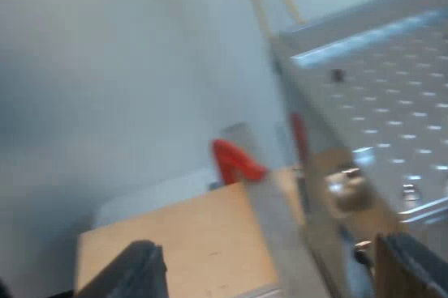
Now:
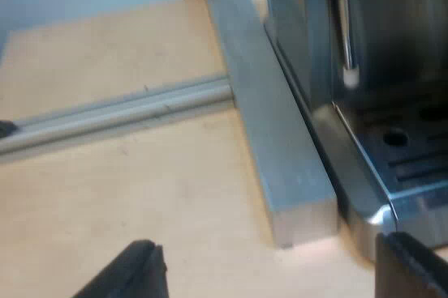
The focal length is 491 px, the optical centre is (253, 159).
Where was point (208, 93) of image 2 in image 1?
out of view
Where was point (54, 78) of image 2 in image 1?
hidden
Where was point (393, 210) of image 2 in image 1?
out of view
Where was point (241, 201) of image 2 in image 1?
out of view
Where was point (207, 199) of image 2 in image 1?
out of view
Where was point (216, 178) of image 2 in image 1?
out of view
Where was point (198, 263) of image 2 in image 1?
out of view
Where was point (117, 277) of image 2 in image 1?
on the gripper
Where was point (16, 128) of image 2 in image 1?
out of view
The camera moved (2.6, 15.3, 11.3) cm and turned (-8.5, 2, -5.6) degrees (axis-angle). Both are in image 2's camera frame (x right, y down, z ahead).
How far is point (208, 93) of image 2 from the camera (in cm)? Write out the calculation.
In image 1: out of view, so can't triangulate
Estimated depth ≈ 50.4 cm
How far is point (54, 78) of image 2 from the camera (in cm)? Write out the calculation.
In image 1: hidden, so can't triangulate
Estimated depth ≈ 59.2 cm
